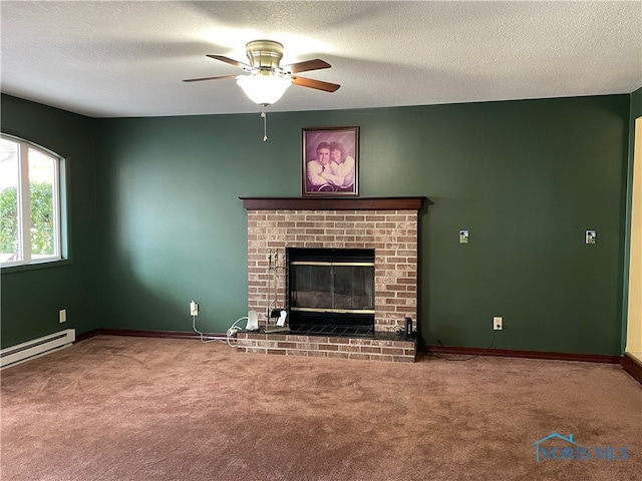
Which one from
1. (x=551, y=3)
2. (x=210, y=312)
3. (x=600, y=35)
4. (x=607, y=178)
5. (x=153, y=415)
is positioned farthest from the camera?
(x=210, y=312)

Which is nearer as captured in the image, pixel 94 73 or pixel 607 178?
pixel 94 73

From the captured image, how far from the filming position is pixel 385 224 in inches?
193

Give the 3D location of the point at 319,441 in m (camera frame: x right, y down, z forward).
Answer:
(-0.01, 1.20, 3.02)

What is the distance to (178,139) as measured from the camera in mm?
5422

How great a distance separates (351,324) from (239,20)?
3263 millimetres

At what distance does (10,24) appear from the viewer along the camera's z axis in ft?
8.89

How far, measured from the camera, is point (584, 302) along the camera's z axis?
4617 mm

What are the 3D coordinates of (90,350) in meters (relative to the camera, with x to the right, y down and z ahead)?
(-2.29, 1.09, 5.03)

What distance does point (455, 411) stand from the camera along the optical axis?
3467 mm

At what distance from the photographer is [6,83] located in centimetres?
400

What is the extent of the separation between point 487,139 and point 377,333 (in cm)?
211

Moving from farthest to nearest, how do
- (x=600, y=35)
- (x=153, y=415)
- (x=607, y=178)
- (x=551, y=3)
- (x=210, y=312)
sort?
1. (x=210, y=312)
2. (x=607, y=178)
3. (x=153, y=415)
4. (x=600, y=35)
5. (x=551, y=3)

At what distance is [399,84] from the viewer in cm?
404

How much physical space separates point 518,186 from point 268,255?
2.52 m

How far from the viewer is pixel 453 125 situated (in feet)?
15.8

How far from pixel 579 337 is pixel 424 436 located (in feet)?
7.71

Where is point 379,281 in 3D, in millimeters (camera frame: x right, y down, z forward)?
(575, 398, 4941)

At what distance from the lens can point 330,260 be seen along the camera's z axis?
16.8ft

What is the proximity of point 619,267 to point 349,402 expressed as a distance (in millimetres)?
2782

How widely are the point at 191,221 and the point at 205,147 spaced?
2.66 ft

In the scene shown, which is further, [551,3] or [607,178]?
[607,178]

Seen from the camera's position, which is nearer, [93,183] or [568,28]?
[568,28]
